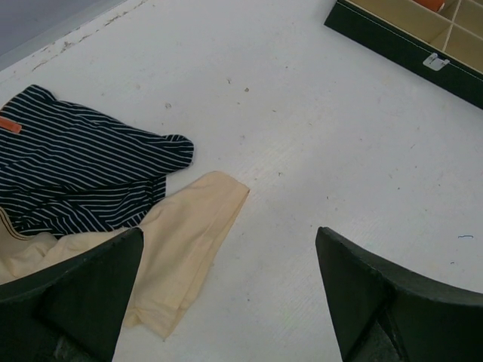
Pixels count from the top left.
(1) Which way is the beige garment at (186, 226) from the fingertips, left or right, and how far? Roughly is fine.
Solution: 6 cm left
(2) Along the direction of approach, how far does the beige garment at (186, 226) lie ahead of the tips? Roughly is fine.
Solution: around 10 cm
